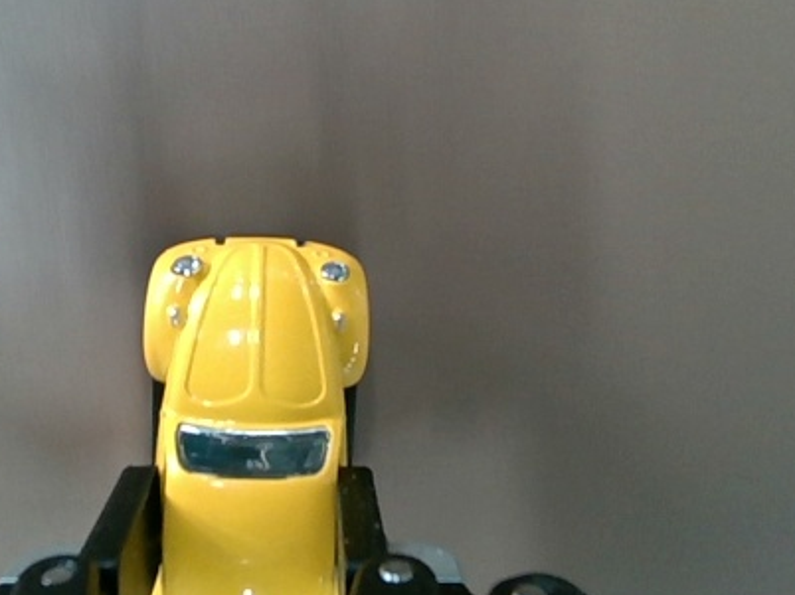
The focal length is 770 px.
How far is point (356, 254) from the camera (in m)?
0.180
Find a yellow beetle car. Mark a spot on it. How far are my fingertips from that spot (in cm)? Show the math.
Where the fingertips would meet: at (244, 507), depth ≈ 16.4 cm
Yellow beetle car: at (258, 323), depth ≈ 14.5 cm
Ahead = object depth − fingertip depth = 14.5 − 16.4 = -1.9 cm
Right of the fingertips ≈ 0.4 cm
Down from the fingertips ≈ -4.2 cm
Distance = √(ahead² + right² + down²) = √((-1.9)² + 0.4² + (-4.2)²) = 4.6 cm
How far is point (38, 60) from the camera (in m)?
0.165
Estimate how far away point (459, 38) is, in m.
0.177
